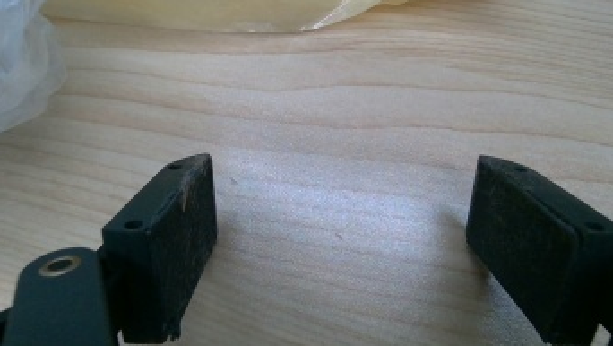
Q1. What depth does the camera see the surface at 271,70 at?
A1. 13.2 centimetres

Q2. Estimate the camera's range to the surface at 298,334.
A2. 9.4 centimetres

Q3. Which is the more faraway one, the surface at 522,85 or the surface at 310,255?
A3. the surface at 522,85

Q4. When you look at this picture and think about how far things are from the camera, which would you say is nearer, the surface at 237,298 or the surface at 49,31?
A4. the surface at 237,298

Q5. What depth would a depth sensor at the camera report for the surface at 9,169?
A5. 11.6 centimetres

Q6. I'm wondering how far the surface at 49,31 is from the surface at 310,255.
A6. 12.4 centimetres

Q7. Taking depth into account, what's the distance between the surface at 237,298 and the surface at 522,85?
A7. 11.3 centimetres

